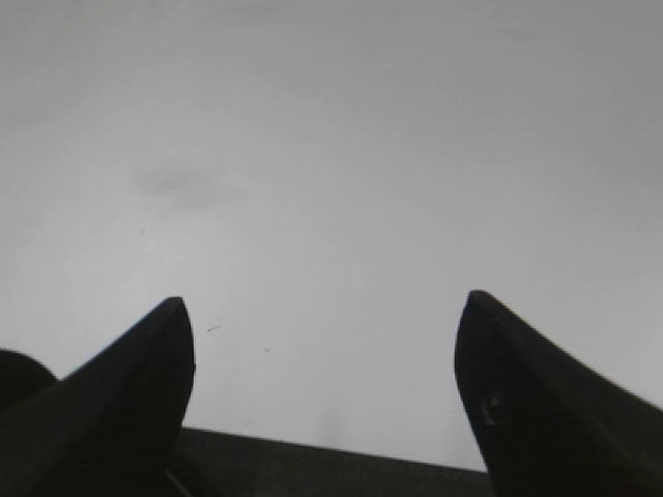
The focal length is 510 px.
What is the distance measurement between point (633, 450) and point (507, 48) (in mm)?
367

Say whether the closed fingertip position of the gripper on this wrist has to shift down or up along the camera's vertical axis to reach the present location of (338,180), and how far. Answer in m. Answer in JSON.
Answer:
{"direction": "up", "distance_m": 0.057}

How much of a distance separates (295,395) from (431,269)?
109 mm

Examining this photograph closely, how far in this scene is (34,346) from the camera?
27.2 cm

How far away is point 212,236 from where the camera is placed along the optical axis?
0.998 ft

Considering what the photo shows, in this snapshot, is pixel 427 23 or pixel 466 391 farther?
pixel 427 23

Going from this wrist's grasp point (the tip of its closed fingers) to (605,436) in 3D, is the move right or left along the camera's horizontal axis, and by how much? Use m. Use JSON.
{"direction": "right", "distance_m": 0.036}

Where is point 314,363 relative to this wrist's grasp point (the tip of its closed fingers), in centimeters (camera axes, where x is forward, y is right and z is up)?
(16.2, -1.0, -4.9)

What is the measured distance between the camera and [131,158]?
0.316 metres

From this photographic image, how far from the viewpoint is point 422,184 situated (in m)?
0.332

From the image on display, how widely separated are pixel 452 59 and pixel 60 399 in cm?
35.2

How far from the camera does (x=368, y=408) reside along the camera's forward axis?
0.278m

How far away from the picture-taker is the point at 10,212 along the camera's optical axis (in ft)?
0.972

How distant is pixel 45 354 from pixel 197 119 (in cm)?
16.3

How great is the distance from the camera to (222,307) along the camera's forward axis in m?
0.290

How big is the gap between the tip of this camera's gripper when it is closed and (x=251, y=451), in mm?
172

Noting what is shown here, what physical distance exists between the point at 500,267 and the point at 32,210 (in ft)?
0.924

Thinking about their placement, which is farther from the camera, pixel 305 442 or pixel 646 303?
pixel 646 303

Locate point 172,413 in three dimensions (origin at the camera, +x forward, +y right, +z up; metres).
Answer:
(0.106, -0.033, -0.038)

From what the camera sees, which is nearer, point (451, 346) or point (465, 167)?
point (451, 346)

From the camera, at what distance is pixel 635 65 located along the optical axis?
1.269 ft

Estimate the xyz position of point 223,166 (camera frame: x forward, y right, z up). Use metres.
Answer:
(0.321, -0.070, 0.040)

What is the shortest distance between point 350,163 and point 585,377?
0.259 m

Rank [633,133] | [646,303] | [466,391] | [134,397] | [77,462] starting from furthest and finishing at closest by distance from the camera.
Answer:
1. [633,133]
2. [646,303]
3. [466,391]
4. [134,397]
5. [77,462]

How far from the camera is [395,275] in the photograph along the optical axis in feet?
1.010

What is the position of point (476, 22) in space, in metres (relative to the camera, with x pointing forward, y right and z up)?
(0.385, 0.107, 0.156)

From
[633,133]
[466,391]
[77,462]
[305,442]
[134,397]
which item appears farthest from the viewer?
[633,133]
